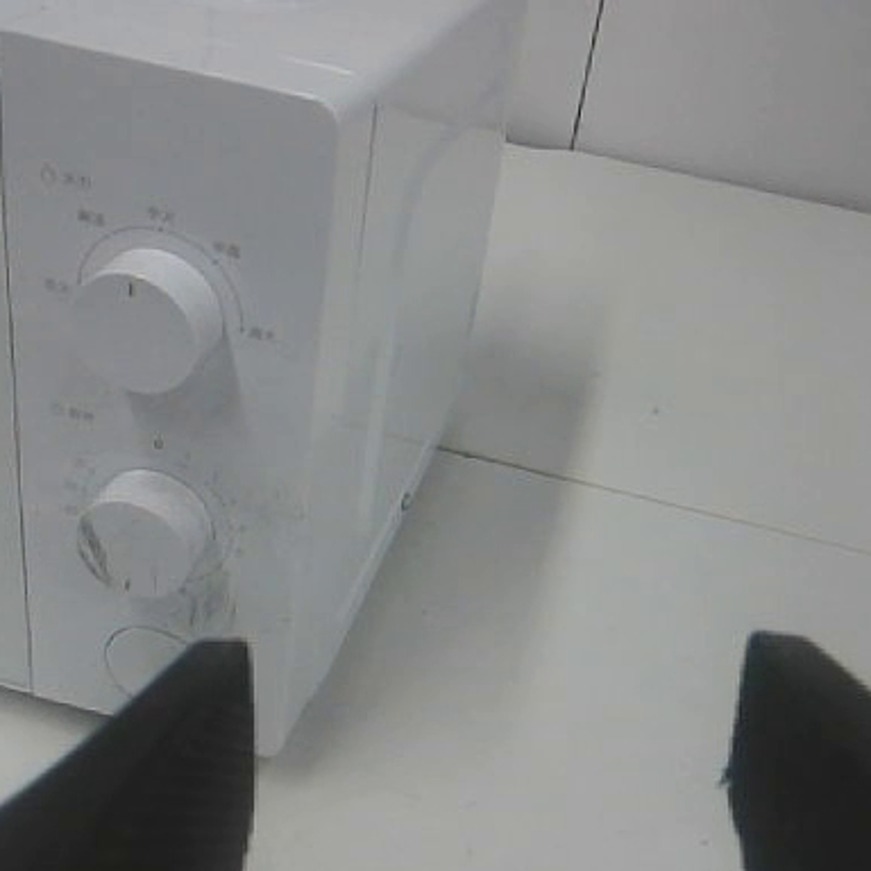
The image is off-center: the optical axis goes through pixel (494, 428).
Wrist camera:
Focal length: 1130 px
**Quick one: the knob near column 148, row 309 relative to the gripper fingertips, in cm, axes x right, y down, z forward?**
(-9.2, -6.2, 18.0)

